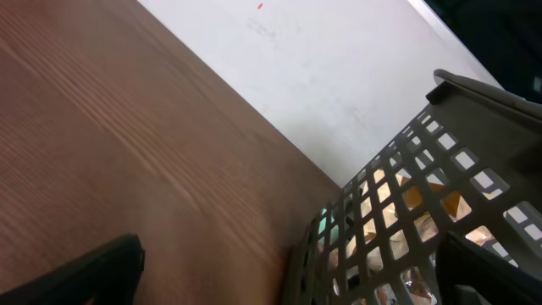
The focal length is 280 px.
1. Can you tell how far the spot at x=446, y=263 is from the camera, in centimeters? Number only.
8.4
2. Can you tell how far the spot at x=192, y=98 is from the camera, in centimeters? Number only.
47.2
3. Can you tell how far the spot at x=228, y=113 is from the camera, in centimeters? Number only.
52.2
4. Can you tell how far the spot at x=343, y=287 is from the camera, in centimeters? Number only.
21.0
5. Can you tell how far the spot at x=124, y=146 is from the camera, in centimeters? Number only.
30.3
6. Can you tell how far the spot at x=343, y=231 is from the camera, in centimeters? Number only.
27.4
